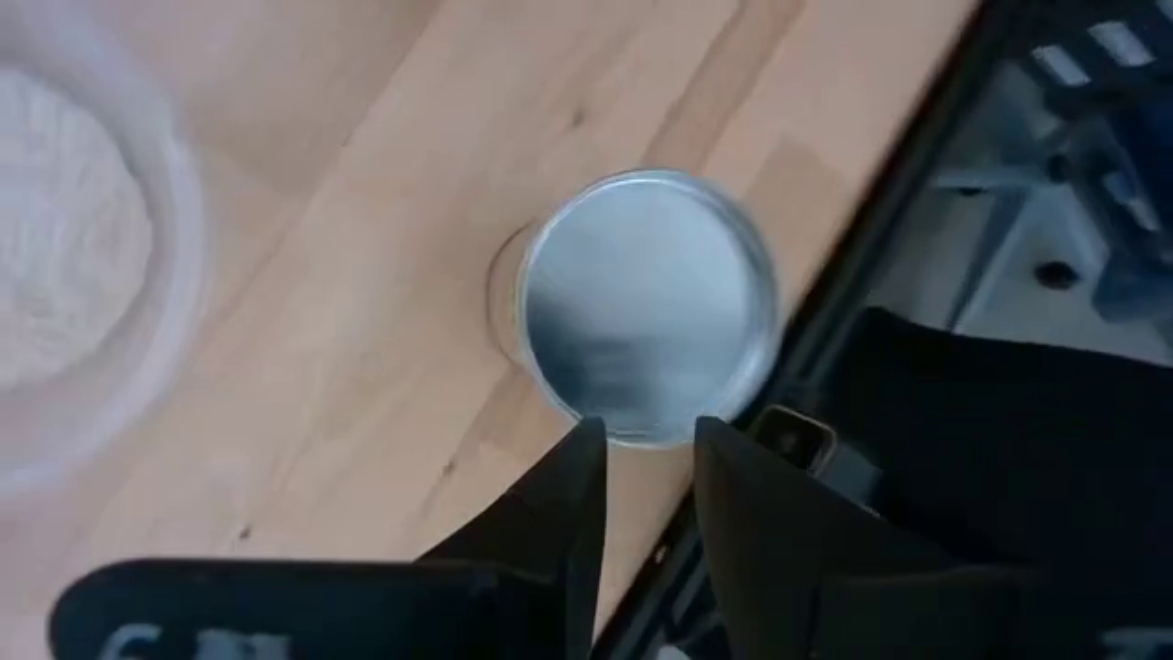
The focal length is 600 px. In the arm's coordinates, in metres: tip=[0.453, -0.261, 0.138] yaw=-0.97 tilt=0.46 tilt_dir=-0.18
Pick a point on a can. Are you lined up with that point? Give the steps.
Can: at (636, 305)
Going straight down, the gripper lands at: (577, 407)
Error right in the picture ≈ 0.015 m
Error up in the picture ≈ 0.026 m
Picture right, in the arm's axes = (cos(yaw), sin(yaw)) = (cos(-0.97), sin(-0.97)) = (0.565, -0.825)
Picture up, in the arm's axes = (-sin(yaw), cos(yaw)) = (0.825, 0.565)
Move = error right · picture right + error up · picture up = 0.015 · (0.565, -0.825) + 0.026 · (0.825, 0.565) = (0.030, 0.002) m
New position = tip + move = (0.453, -0.261) + (0.030, 0.002) = (0.483, -0.259) m
Length of the move = √(0.030² + 0.002²) = 0.030 m
Lined up (within 0.02 m)? 0.030 ≥ 0.02, so no
